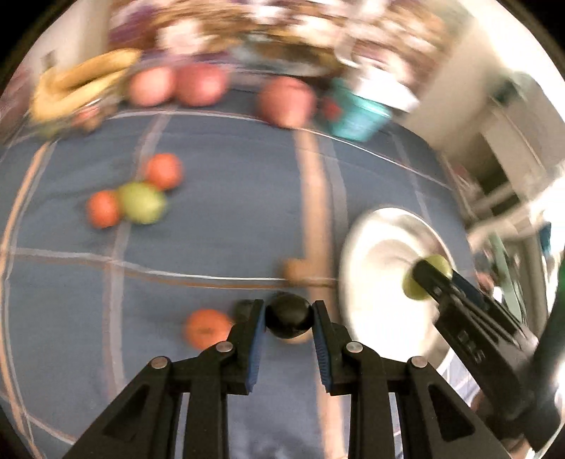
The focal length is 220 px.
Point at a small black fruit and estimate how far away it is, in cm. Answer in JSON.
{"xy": [288, 315], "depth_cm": 10.7}
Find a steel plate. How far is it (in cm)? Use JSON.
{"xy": [374, 247], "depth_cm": 25.9}
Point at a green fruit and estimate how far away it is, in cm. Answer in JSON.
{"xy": [141, 203], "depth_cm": 16.1}
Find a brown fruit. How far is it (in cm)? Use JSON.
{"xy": [297, 270], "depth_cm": 19.5}
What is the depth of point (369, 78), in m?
0.22
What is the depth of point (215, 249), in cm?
19.7
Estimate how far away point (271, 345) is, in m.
0.18
